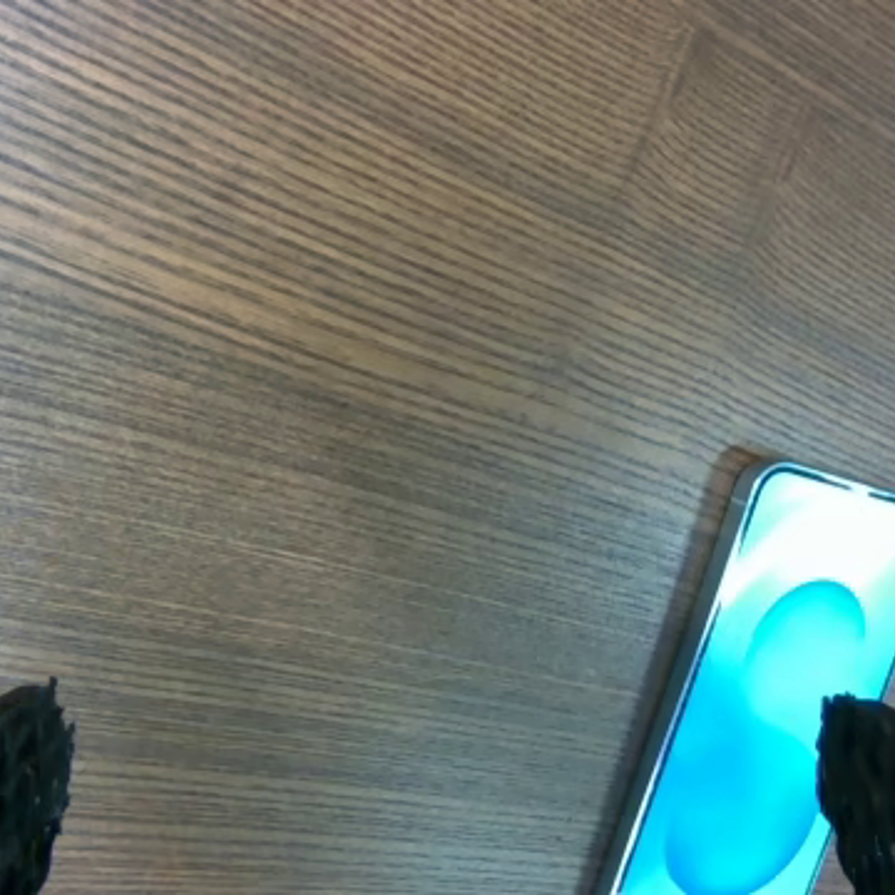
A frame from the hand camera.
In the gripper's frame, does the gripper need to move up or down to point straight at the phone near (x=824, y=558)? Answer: down
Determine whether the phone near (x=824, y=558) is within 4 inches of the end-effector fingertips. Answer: no
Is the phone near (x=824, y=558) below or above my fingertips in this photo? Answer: above
